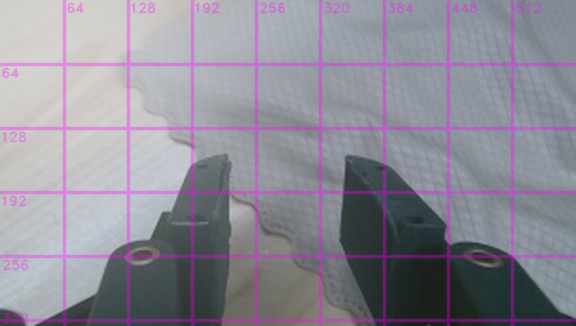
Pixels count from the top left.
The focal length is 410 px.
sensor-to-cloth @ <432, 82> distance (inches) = 5.9
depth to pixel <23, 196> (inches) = 4.5
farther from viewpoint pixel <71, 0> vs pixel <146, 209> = pixel <71, 0>
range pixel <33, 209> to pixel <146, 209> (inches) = 1.3
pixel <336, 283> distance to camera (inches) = 4.6
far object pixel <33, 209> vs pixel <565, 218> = pixel <565, 218>
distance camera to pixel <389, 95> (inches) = 5.7
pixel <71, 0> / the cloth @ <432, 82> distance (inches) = 5.3
